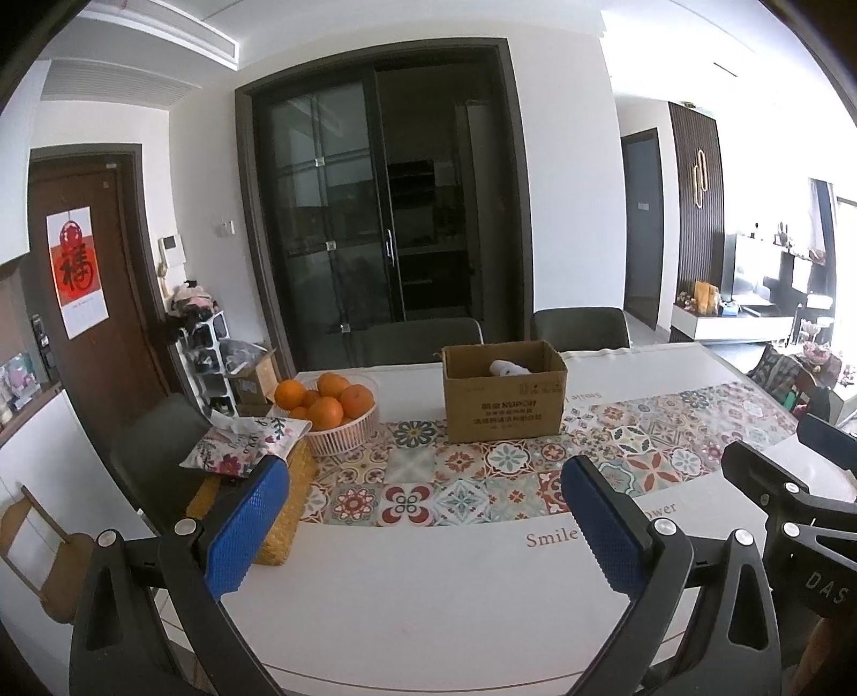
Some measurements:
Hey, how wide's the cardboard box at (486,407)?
Close to 22.8 centimeters.
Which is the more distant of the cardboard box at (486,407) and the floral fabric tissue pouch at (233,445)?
That's the cardboard box.
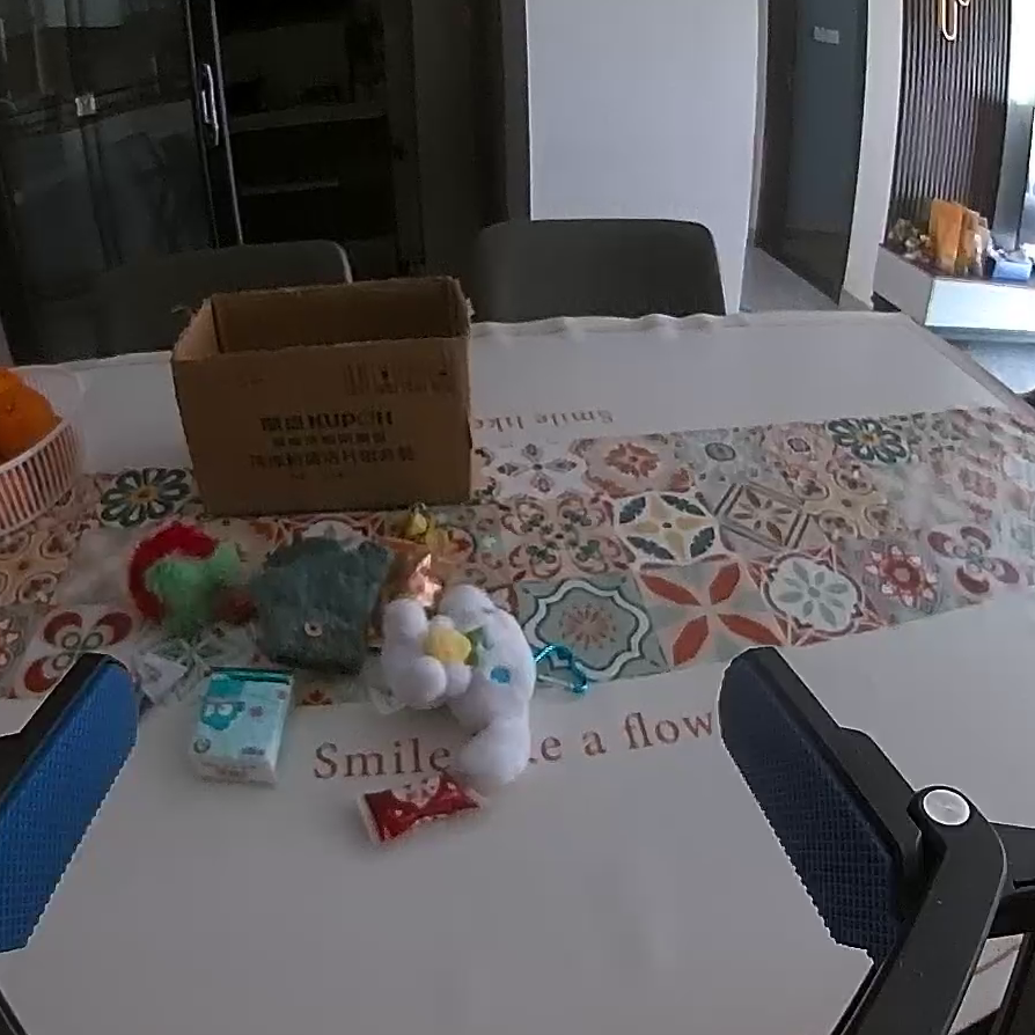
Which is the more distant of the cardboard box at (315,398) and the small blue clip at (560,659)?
That's the cardboard box.
